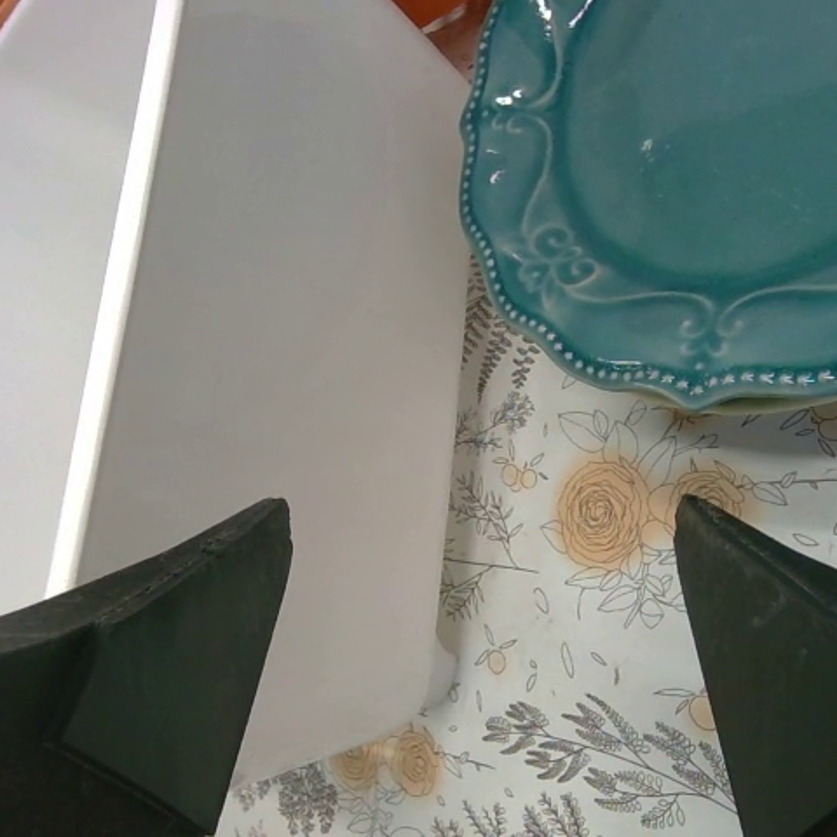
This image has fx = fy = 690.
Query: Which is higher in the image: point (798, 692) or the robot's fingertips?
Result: The robot's fingertips.
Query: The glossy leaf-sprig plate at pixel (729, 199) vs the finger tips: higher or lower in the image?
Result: Higher.
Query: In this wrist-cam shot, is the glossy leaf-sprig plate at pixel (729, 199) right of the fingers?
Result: Yes.
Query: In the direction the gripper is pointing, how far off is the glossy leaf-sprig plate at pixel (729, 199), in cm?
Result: 9.2 centimeters.
